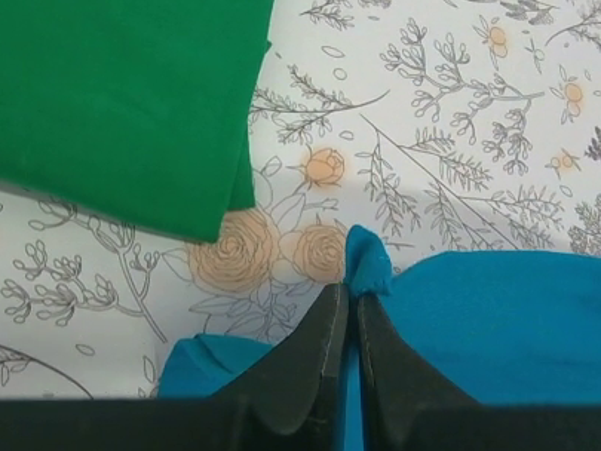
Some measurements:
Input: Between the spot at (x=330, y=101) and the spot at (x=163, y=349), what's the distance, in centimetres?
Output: Approx. 13.2 centimeters.
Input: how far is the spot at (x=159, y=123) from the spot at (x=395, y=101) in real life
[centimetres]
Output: Approx. 11.8 centimeters.
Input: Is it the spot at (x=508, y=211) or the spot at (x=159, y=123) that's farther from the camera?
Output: The spot at (x=508, y=211).
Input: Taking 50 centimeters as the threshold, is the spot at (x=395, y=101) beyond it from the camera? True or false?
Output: False.
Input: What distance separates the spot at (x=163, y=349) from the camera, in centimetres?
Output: Approx. 23.2 centimeters.
